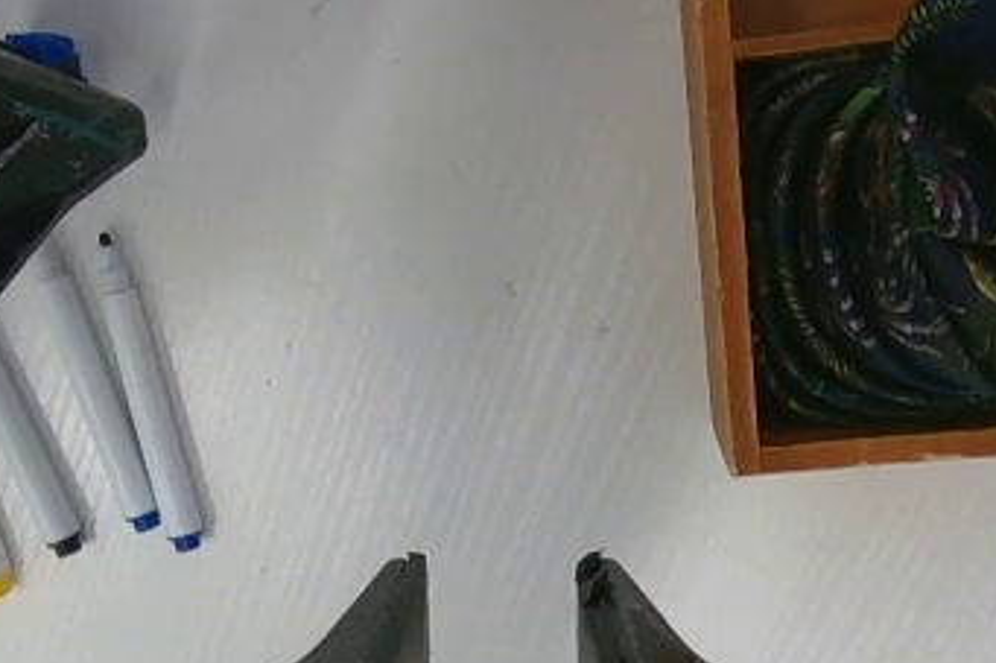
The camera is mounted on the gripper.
What is the depth gap between the gripper fingertips and the orange compartment tray at (708, 124), along the approach direction only?
Something like 4.6 inches.

Does reaching the orange compartment tray at (708, 124) mean moving the hand left or right?
For the orange compartment tray at (708, 124), it's right.

